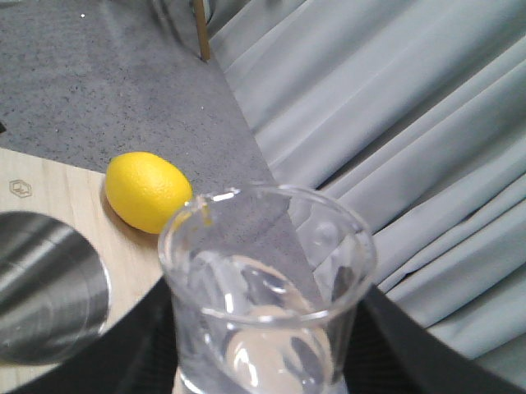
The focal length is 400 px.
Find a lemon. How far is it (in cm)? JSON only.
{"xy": [145, 188], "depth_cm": 33.5}
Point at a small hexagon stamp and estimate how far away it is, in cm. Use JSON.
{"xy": [19, 188], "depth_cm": 30.9}
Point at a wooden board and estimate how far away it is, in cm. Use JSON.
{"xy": [66, 192], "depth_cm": 34.2}
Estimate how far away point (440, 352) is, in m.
0.07
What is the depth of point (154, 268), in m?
0.36
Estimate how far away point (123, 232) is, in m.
0.36
